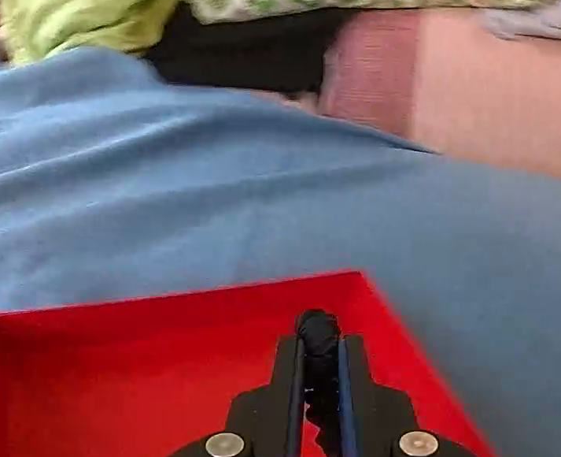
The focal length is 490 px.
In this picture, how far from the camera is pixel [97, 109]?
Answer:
463 millimetres.
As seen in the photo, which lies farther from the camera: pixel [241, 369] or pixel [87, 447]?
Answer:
Pixel [241, 369].
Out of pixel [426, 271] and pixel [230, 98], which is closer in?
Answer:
Pixel [426, 271].
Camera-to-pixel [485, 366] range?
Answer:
299 millimetres.
